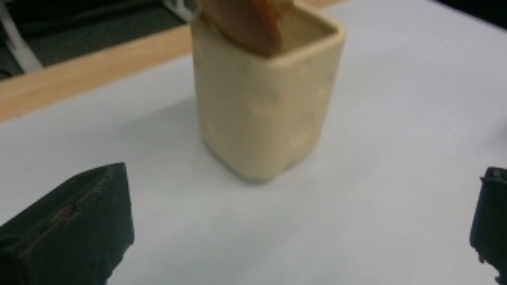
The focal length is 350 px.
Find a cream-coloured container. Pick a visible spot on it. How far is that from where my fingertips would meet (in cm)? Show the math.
Where the fingertips would meet: at (300, 171), depth ≈ 11.2 cm
Cream-coloured container: at (263, 95), depth ≈ 20.8 cm
Ahead = object depth − fingertip depth = 20.8 − 11.2 = 9.6 cm
Right of the fingertips ≈ -1.3 cm
Down from the fingertips ≈ -4.4 cm
Straight-line distance = √(ahead² + right² + down²) = √(9.6² + (-1.3)² + (-4.4)²) = 10.6 cm
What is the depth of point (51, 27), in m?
1.57
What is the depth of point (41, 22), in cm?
158.7
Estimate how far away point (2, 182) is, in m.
0.25
